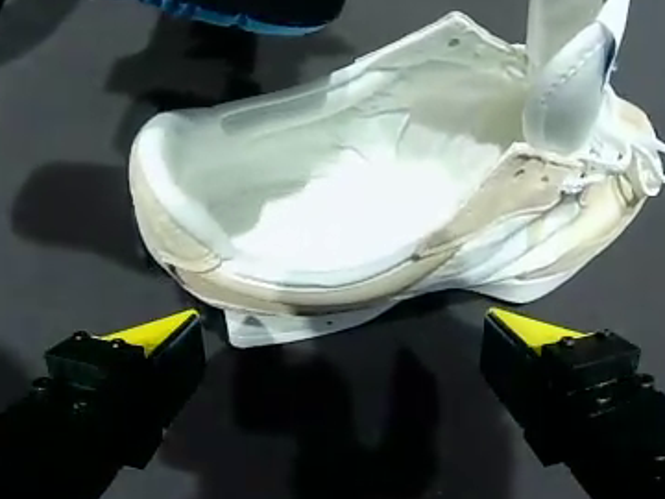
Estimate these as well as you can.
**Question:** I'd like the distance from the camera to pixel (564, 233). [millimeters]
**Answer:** The range from the camera to pixel (564, 233) is 160 millimeters.

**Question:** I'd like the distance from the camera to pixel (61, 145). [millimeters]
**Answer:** The range from the camera to pixel (61, 145) is 229 millimeters.

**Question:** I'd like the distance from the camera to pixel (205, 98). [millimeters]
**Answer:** The range from the camera to pixel (205, 98) is 241 millimeters.

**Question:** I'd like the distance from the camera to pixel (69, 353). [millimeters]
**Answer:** The range from the camera to pixel (69, 353) is 69 millimeters.

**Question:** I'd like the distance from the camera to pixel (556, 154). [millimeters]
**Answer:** The range from the camera to pixel (556, 154) is 108 millimeters.

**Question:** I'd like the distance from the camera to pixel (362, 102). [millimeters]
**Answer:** The range from the camera to pixel (362, 102) is 143 millimeters.

